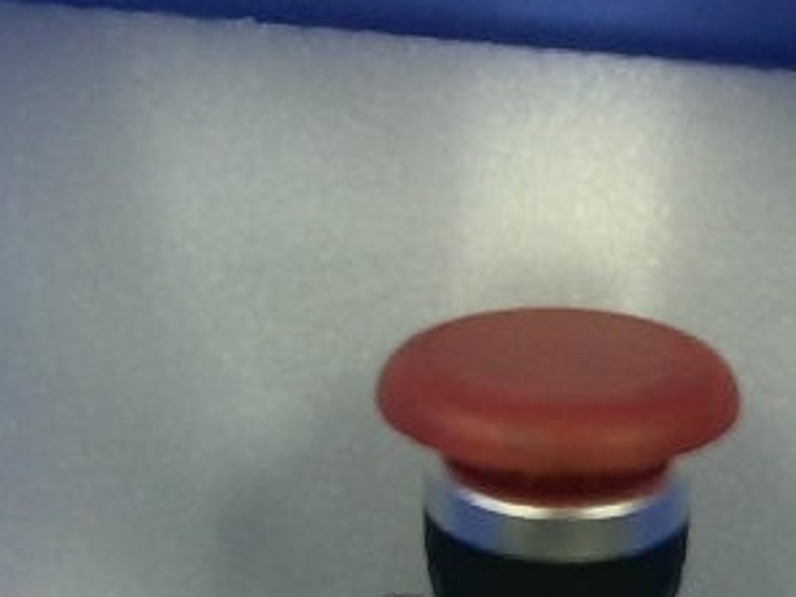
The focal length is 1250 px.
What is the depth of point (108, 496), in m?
0.163
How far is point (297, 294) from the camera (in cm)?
15.8
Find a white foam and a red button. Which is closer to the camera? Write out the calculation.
White foam: at (165, 235), depth ≈ 15.6 cm
Red button: at (549, 404), depth ≈ 12.3 cm
Comparison: 12.3 < 15.6
Closer to the camera: red button
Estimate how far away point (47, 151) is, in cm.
15.3
